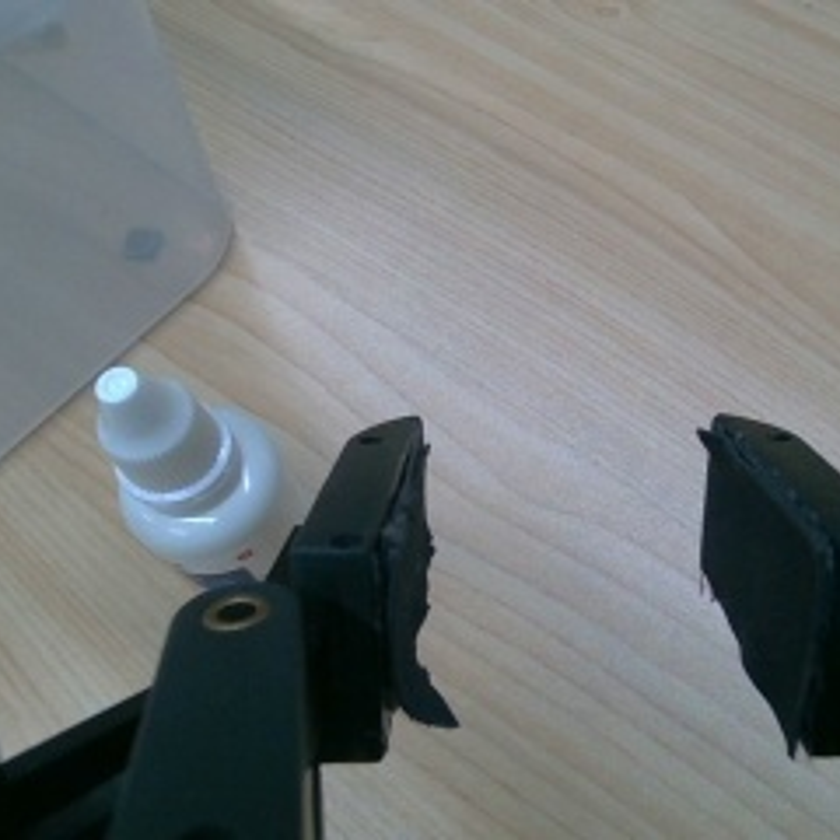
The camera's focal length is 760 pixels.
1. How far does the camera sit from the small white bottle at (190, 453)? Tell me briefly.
Approximately 0.124 m.
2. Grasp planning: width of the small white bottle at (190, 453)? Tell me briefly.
About 0.028 m, judging by the image.
